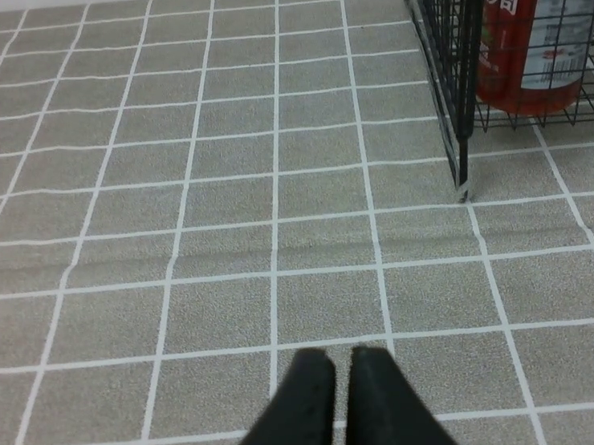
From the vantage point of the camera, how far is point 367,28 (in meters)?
0.493

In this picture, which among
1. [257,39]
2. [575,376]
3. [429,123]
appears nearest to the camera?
[575,376]

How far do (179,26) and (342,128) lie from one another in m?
0.174

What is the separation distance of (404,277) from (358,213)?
0.158ft

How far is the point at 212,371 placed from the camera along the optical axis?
0.288 meters

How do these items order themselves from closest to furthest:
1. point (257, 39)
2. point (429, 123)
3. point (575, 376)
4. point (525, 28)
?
point (575, 376)
point (525, 28)
point (429, 123)
point (257, 39)

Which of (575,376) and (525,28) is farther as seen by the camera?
(525,28)

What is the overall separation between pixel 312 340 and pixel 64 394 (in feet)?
0.323

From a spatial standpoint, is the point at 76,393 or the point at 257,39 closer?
the point at 76,393

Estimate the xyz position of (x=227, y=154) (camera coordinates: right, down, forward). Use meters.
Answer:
(-0.038, -0.037, 0.398)

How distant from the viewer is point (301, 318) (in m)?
0.305

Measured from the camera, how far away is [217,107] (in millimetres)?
434

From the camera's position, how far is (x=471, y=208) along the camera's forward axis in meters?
0.349

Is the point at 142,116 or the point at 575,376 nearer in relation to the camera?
the point at 575,376

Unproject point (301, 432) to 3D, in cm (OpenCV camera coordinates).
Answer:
(0.1, 2.5, 8.7)

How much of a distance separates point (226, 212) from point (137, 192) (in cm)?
5.2

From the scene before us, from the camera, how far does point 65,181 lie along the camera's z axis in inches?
15.36

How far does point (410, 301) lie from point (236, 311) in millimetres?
74

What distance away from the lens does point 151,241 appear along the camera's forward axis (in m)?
0.349

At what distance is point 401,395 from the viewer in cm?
9.6

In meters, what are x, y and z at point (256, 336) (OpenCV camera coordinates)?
(-0.017, 0.047, 0.299)

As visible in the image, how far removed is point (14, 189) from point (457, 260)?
0.231 metres

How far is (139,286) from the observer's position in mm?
327
